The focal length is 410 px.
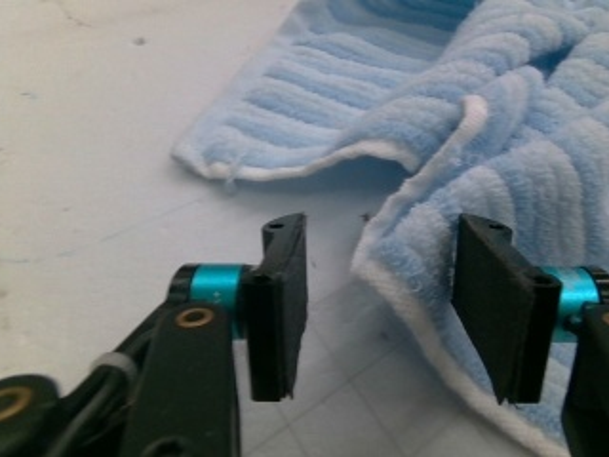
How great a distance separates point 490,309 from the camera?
0.257 feet

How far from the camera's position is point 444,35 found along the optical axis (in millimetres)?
216

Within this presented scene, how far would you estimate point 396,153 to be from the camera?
4.43 inches

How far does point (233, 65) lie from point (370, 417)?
0.562 ft

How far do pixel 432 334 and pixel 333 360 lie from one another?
3.3 centimetres

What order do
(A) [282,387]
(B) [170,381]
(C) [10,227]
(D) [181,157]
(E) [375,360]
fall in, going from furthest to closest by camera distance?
(D) [181,157] > (C) [10,227] > (E) [375,360] > (A) [282,387] > (B) [170,381]

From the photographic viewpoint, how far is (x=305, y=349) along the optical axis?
11.7 centimetres

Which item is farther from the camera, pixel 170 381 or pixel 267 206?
pixel 267 206

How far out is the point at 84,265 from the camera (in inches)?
5.28

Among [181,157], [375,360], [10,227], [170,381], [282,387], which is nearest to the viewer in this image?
[170,381]

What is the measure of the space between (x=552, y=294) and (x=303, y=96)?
5.94 inches

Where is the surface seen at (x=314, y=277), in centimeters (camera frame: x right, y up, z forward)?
(0.4, -1.5, 13.2)

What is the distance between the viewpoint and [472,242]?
86 millimetres

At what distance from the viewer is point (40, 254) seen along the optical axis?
13.7cm

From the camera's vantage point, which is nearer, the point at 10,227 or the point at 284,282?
the point at 284,282

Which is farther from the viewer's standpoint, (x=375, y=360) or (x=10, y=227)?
(x=10, y=227)

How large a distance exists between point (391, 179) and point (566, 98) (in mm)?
65

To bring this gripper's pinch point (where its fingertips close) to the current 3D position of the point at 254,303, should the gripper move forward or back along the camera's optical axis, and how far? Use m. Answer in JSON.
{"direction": "back", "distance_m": 0.039}

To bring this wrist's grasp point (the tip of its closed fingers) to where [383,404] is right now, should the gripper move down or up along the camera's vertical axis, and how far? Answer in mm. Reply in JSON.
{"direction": "down", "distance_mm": 39}

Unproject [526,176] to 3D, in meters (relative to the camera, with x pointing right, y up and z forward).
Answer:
(0.054, 0.013, 0.095)

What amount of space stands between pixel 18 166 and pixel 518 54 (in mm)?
180

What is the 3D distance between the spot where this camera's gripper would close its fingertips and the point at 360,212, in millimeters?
39

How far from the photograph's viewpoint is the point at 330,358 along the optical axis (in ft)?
0.38

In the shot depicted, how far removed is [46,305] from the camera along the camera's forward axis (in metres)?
0.13

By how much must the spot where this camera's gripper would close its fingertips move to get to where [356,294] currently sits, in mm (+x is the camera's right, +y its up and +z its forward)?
(-4, -13, 16)

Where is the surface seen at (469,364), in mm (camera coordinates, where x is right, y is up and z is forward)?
(40, -33, 97)

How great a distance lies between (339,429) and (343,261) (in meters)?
0.05
